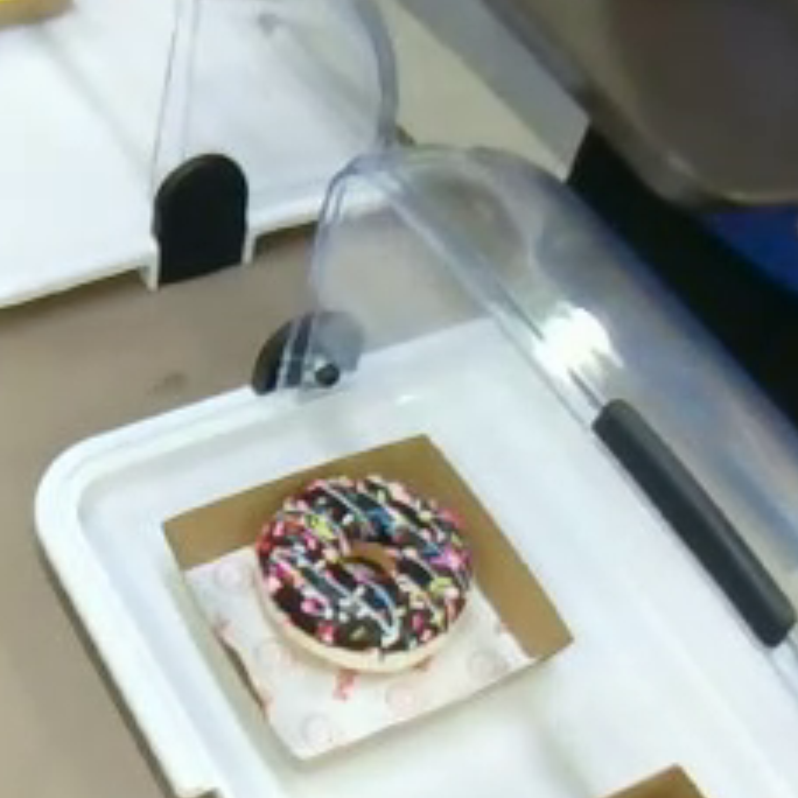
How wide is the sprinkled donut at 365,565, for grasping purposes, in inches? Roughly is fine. 4 in
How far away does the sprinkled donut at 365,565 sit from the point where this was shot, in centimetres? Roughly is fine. 54 cm
